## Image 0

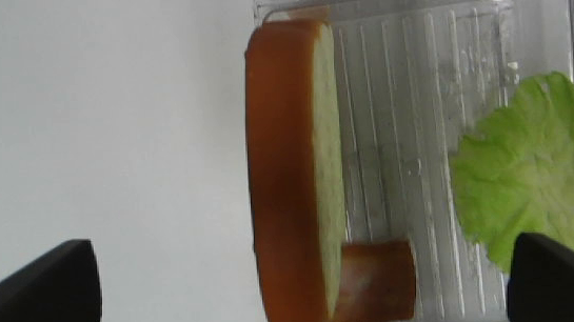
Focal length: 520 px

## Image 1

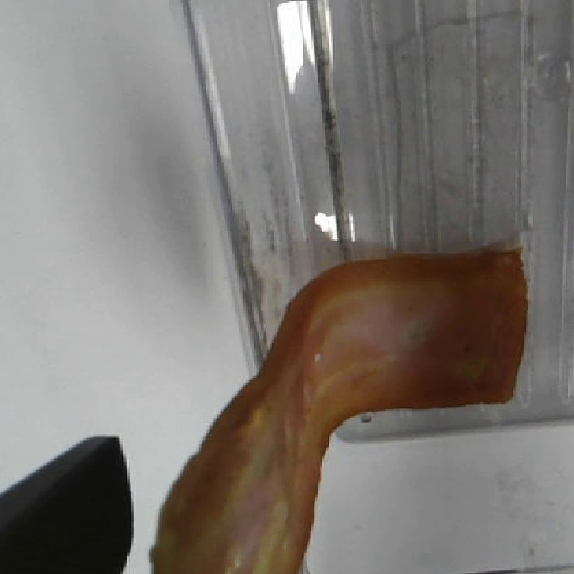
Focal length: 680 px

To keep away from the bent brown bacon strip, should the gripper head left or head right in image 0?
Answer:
left
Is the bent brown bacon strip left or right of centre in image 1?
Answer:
right
